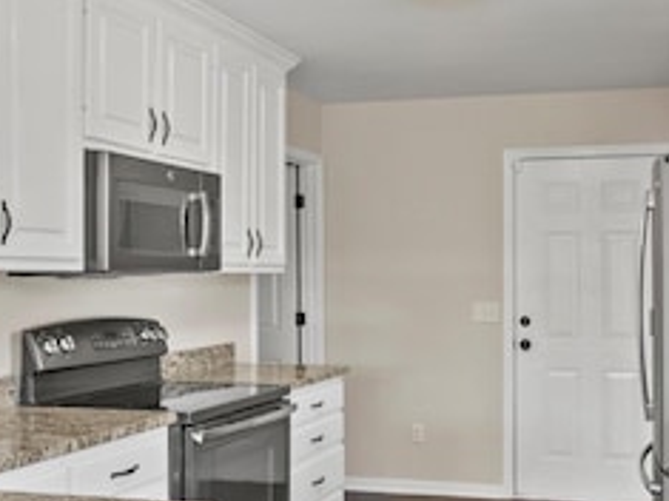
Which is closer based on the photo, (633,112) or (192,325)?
(192,325)

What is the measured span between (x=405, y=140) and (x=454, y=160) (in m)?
0.31

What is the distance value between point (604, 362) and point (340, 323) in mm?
1556

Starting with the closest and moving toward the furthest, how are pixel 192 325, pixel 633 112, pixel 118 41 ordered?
pixel 118 41
pixel 192 325
pixel 633 112

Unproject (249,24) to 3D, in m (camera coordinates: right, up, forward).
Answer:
(-0.35, 0.94, 4.31)

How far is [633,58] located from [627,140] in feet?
2.86

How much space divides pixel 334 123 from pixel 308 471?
252 cm

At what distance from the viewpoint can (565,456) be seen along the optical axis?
572cm

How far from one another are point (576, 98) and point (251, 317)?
222 cm

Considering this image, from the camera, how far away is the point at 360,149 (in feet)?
20.1

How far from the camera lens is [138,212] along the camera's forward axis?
353 cm

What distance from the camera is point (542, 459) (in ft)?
18.9

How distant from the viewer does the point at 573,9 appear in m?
4.00

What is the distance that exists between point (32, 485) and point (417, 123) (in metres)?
3.98

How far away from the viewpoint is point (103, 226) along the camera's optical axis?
3.32 m

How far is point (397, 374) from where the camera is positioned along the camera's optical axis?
19.7 feet

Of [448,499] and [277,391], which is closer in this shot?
[277,391]

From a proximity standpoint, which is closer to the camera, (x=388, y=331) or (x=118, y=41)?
(x=118, y=41)

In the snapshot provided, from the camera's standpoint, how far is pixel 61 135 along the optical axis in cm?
320

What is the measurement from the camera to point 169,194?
372 centimetres

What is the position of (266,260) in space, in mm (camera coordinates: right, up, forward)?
(-305, -48, 4658)

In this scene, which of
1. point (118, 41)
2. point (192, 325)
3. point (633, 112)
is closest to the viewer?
point (118, 41)

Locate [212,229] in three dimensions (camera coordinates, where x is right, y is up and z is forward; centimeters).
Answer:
(-47, 8, 401)
